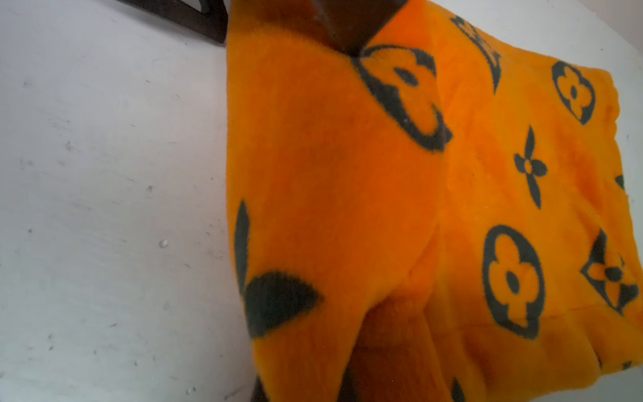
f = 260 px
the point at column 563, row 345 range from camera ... 158 mm
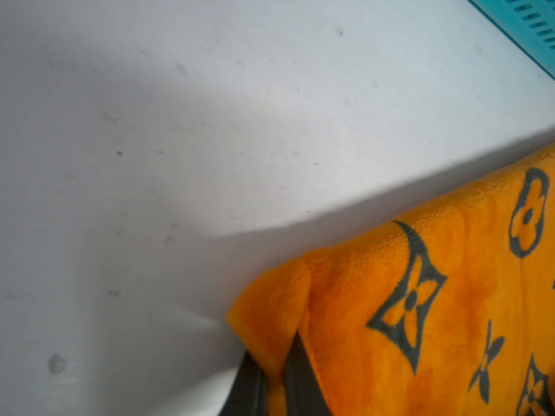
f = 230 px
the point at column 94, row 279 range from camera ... 73 mm
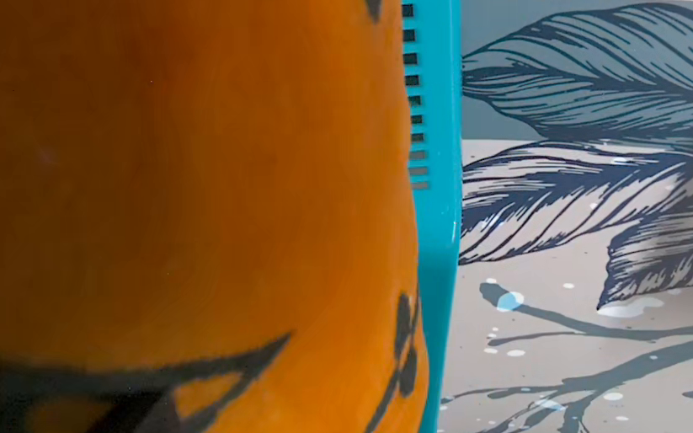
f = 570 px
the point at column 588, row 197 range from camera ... 276 mm
